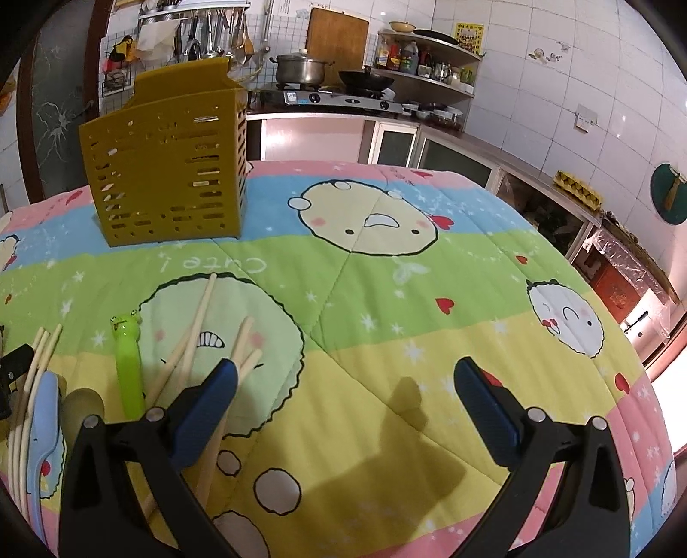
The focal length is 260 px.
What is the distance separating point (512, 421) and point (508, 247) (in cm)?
24.8

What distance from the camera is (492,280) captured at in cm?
20.7

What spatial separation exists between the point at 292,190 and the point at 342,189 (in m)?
0.058

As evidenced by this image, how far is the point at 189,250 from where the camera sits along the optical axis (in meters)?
0.195

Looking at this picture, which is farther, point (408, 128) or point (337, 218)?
point (408, 128)

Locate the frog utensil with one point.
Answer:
(129,364)

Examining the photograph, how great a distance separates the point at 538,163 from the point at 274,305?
6.098 feet

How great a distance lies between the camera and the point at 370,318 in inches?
6.59

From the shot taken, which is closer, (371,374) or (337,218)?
(371,374)

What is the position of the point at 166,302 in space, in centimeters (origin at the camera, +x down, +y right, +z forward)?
(1.4, -12.1, 15.0)

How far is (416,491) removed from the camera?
0.092 m

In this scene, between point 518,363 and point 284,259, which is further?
point 284,259

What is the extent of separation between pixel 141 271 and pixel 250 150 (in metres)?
1.050

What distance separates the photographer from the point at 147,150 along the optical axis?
0.146 metres

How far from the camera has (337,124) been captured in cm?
110.4

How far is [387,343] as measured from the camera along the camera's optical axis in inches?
6.07

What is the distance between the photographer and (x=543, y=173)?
1.191m

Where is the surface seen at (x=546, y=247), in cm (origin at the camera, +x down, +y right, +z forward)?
(-4.3, 25.6, 26.1)
